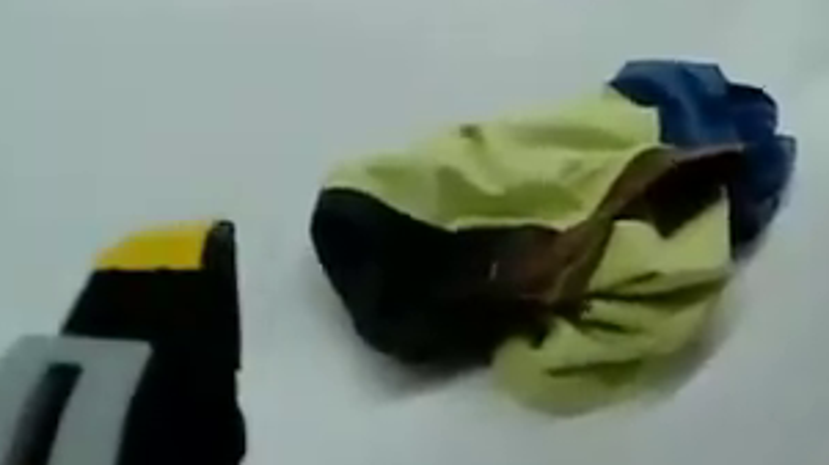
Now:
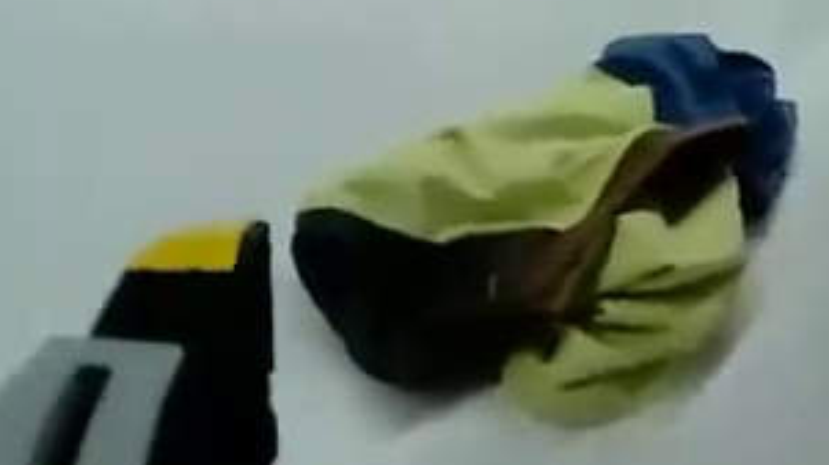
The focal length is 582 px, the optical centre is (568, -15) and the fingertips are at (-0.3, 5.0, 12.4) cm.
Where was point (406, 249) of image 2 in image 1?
[418, 233]
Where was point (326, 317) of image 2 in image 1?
[337, 291]
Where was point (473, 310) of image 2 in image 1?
[475, 292]
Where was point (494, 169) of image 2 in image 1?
[506, 168]
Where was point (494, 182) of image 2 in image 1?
[505, 181]
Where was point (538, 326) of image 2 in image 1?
[531, 315]
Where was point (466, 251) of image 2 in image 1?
[473, 240]
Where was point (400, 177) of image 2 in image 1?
[419, 166]
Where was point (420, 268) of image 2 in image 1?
[429, 251]
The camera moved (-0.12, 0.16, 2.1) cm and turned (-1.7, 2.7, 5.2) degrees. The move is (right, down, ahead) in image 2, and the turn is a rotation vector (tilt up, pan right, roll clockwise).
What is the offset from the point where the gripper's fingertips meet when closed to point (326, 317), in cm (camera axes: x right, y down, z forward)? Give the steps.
In image 1: (337, 291)
Lens distortion: too large to triangulate
Estimated depth: about 17.8 cm
Right of the camera: about -9.1 cm
Down from the camera: about 12.5 cm
From the fingertips = (right, down, depth) - fingertips = (-9.1, 12.5, 17.8) - (-0.3, 5.0, 12.4) = (-8.8, 7.5, 5.4) cm
Would closing now pinch that exact spot? no
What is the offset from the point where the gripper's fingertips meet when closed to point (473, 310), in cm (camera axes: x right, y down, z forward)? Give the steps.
In image 1: (475, 292)
Lens distortion: noticeable, but triangulation still works here
Without the rotation = (475, 292) rotated by (1.7, -2.7, -5.2) degrees = (476, 281)
Shift in y = 281 - 310 = -29 px
Pixels from centre = 281 - (-15) = 296 px
Depth = (focal length * move down - pixels from centre * move ahead) / shift = (582 * 0.16 - 296 * 2.1) / (-29) = (93.12 - 621.6) / (-29) = -528.48 / (-29) = 18.2 cm
Right of the camera: about -3.4 cm
Down from the camera: about 11.6 cm
From the fingertips = (right, down, depth) - fingertips = (-3.4, 11.6, 18.2) - (-0.3, 5.0, 12.4) = (-3.1, 6.6, 5.8) cm
Would closing now pinch that exact spot? no
